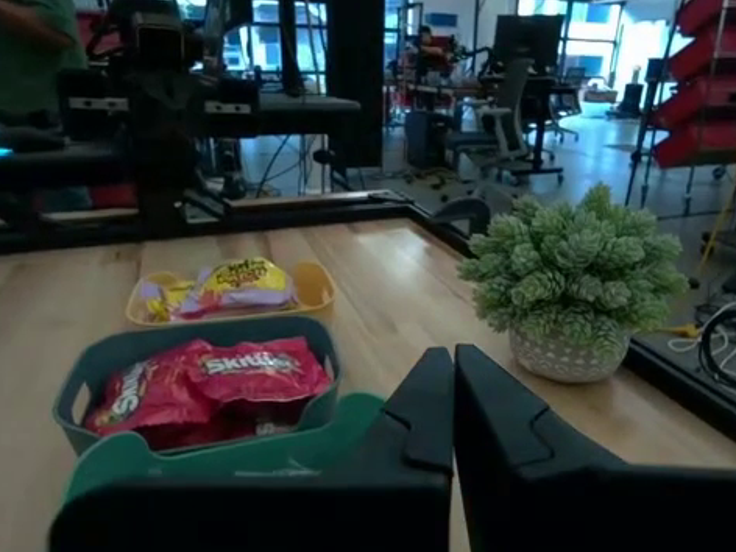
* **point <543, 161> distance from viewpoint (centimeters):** 507.6
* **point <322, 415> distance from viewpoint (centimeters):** 29.6
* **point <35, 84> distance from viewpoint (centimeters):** 152.2
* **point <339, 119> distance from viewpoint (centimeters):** 107.5
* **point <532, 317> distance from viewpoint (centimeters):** 34.7
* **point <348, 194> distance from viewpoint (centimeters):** 89.0
